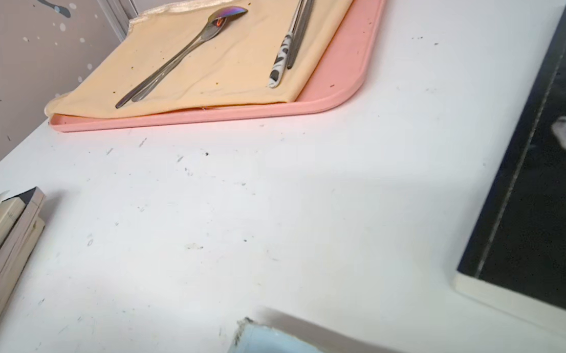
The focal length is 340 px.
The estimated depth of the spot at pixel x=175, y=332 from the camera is 6.3 inches.
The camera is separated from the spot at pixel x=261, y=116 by 10.4 inches.
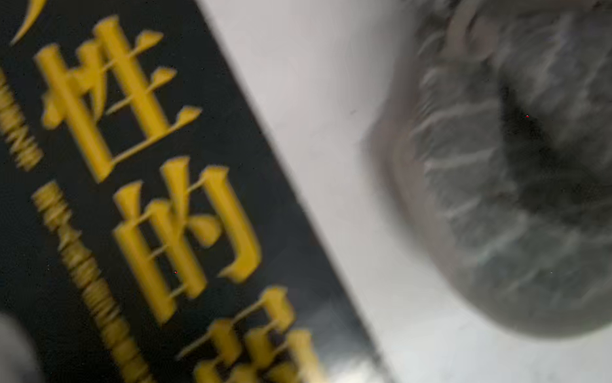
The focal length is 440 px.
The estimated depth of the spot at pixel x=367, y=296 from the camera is 5.6 inches.
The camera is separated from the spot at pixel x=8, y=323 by 3.4 inches.
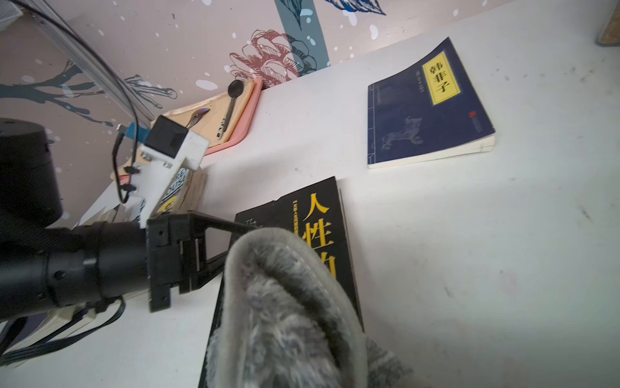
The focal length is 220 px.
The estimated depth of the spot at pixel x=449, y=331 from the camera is 5.8 inches.
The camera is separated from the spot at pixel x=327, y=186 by 9.7 inches.
